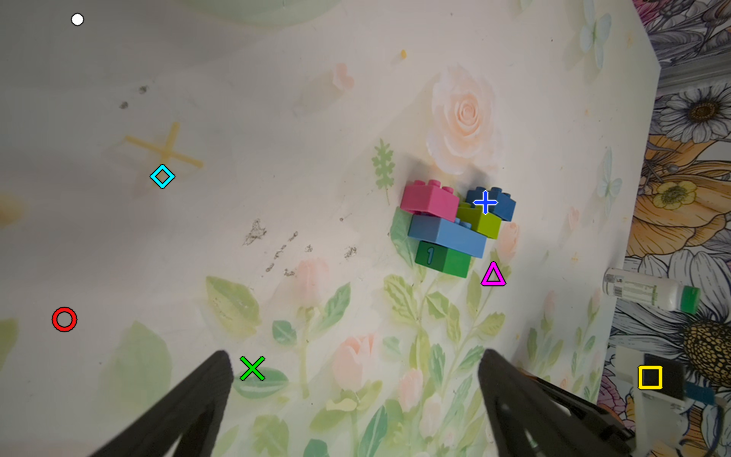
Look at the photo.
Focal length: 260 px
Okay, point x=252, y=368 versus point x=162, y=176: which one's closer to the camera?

Point x=162, y=176.

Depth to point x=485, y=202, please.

238 millimetres.

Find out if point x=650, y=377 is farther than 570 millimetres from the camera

Nope.

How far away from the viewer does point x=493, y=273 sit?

293 millimetres.

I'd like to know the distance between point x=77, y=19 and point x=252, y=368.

189 millimetres.

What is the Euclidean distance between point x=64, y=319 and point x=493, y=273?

341 millimetres.

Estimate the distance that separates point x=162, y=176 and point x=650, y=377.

432 millimetres.

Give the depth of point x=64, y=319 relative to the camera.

120 millimetres.

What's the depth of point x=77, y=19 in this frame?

113 millimetres.

